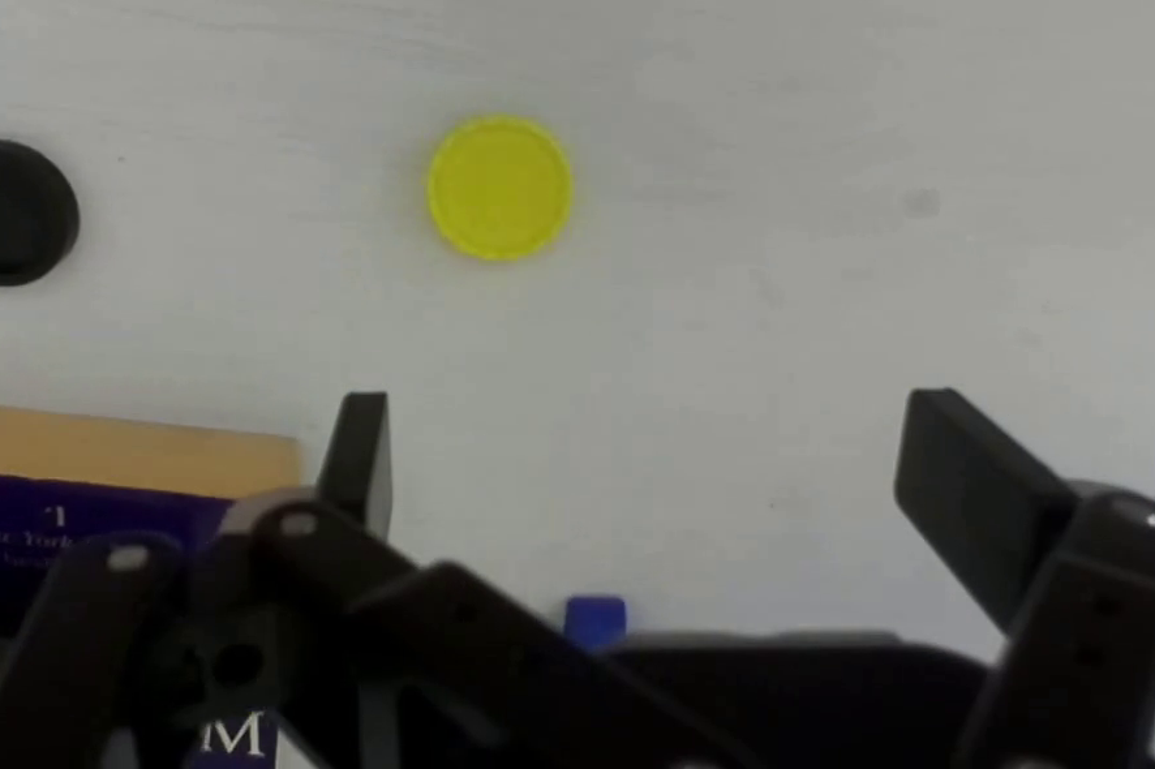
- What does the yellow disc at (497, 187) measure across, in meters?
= 0.032
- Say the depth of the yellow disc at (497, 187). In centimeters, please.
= 21.1
